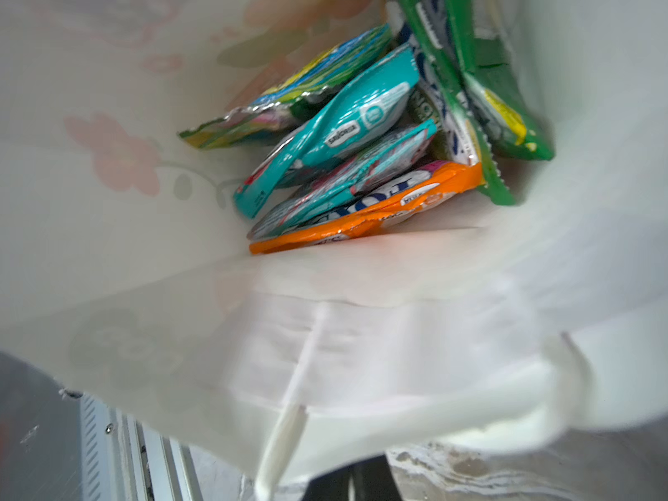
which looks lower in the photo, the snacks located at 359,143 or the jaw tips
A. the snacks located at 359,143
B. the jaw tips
B.
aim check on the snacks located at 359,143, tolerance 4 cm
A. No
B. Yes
A.
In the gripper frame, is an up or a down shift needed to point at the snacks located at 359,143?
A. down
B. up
B.
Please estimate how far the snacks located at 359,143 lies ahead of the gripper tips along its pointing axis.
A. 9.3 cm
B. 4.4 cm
A.
